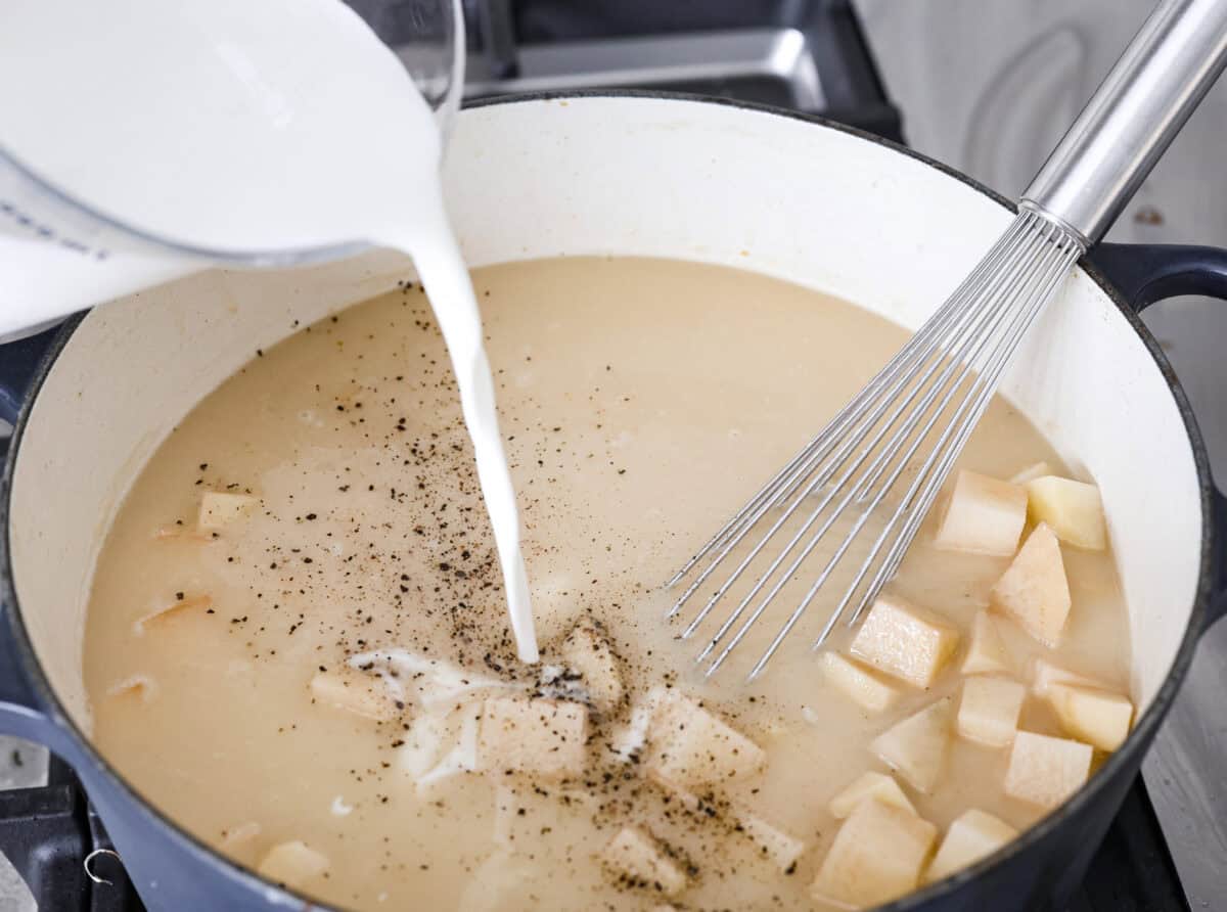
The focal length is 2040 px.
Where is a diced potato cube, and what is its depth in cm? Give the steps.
Pixel: (1036, 588)
Endpoints: (1036, 527), (1041, 642)
Span in pixels = √((1041 − 1036)² + (642 − 527)²) = 115 px
True span ≈ 2.5 cm
Distance from the camera = focal length × true span ÷ span in pixels = 2040 × 2.5 ÷ 115 = 44.3 cm
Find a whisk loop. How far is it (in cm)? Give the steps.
Pixel: (881, 447)
Endpoints: (700, 660), (1069, 230)
Span in pixels = √((1069 − 700)² + (660 − 230)²) = 567 px
True span ≈ 12.5 cm
Distance from the camera = focal length × true span ÷ span in pixels = 2040 × 12.5 ÷ 567 = 45.0 cm
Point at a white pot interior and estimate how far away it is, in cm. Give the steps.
Pixel: (621, 210)
Endpoints: (62, 356), (1110, 305)
Span in pixels = √((1110 − 62)² + (356 − 305)²) = 1049 px
True span ≈ 25.1 cm
Distance from the camera = focal length × true span ÷ span in pixels = 2040 × 25.1 ÷ 1049 = 48.8 cm
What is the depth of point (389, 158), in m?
0.394
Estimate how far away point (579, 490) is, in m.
0.469
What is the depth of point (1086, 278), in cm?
44.6
